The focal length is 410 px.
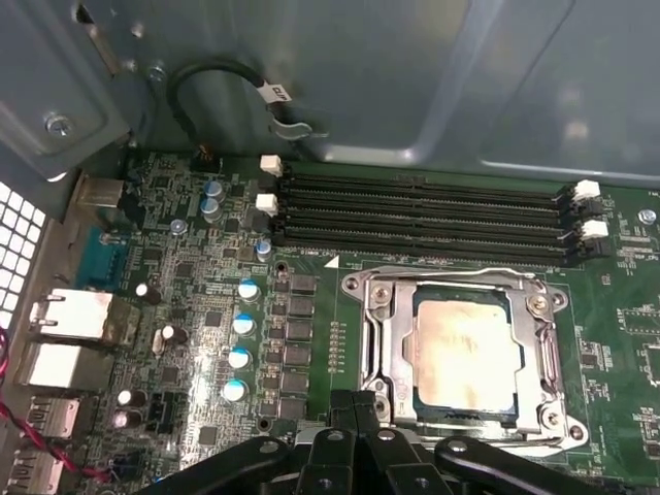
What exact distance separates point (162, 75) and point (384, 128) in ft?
0.31

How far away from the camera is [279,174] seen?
18.8 centimetres

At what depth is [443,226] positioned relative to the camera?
19.3 centimetres

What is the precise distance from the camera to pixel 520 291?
180 mm

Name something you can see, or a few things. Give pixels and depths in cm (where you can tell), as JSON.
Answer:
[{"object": "looped cable", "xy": [219, 66]}, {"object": "cpu cover", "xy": [390, 352], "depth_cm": 16.8}, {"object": "thin wire locking lever", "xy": [454, 272]}]

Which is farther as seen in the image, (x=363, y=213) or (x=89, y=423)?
(x=363, y=213)

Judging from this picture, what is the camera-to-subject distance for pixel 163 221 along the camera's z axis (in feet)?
0.62

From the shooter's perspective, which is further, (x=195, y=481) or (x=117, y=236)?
(x=117, y=236)

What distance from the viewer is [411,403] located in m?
0.16

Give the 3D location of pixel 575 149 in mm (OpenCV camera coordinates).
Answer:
(114, -47, 186)

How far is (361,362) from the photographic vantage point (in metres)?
0.17

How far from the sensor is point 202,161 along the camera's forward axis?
20.3cm

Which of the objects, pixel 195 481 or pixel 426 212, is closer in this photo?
pixel 195 481

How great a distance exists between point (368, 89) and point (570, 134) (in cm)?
9.2

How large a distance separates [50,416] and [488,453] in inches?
5.78

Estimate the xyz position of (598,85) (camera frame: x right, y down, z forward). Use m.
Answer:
(0.101, -0.062, 0.151)

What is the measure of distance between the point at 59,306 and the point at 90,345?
0.02 meters

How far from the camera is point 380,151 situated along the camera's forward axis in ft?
0.67
